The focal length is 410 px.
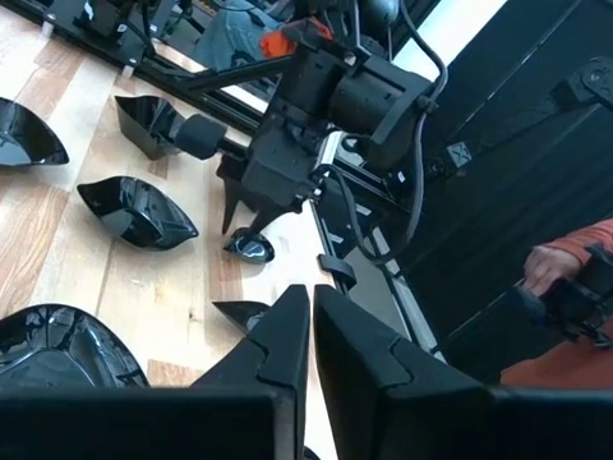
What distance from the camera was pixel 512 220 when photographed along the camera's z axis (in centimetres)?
217.2

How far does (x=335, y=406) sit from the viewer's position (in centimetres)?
8.4

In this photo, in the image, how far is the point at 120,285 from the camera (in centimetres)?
32.3

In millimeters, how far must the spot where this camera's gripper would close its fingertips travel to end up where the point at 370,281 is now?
2384

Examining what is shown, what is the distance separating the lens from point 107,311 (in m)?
0.30

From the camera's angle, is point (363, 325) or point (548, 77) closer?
point (363, 325)

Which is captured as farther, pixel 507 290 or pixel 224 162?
pixel 507 290

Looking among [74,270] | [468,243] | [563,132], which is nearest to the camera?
[74,270]

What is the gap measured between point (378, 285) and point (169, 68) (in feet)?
6.69

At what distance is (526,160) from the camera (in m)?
2.21

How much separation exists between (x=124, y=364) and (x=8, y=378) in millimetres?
61

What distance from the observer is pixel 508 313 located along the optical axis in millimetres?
2051

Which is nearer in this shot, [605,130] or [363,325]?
[363,325]

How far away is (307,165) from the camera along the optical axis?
36.5cm

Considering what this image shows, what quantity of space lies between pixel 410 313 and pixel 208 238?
2.16 meters

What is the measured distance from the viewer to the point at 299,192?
38.6 cm

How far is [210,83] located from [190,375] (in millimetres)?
457

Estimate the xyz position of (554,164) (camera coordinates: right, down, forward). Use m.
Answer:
(1.194, -0.318, 2.086)

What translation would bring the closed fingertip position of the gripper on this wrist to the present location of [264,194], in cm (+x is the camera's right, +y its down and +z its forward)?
(-4.0, -5.2, 26.3)

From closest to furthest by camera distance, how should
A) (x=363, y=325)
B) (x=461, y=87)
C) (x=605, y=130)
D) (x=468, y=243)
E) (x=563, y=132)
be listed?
1. (x=363, y=325)
2. (x=605, y=130)
3. (x=563, y=132)
4. (x=468, y=243)
5. (x=461, y=87)

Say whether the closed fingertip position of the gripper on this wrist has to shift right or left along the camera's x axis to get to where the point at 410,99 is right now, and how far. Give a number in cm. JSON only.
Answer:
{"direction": "right", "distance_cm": 7.8}

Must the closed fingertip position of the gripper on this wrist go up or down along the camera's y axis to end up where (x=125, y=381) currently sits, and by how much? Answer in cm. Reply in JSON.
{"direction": "down", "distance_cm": 6.9}

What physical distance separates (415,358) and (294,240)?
47.5 centimetres

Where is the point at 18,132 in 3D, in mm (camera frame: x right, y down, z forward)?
(-253, -86, 343)

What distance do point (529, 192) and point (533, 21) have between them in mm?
1005

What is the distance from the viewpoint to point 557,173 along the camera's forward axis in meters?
2.06

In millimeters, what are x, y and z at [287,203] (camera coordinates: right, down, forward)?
(-18, -23, 373)
